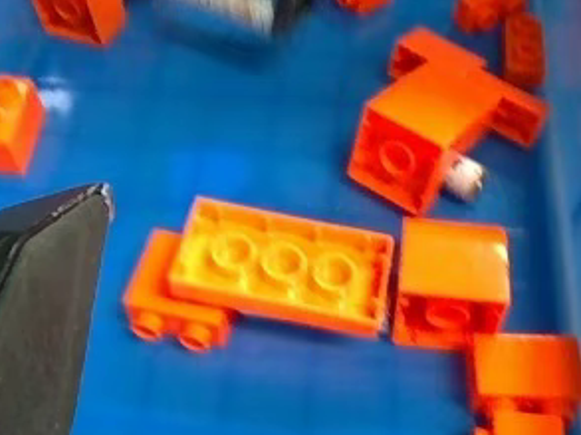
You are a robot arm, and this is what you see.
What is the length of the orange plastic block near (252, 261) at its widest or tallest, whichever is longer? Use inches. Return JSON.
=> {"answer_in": 2.3}
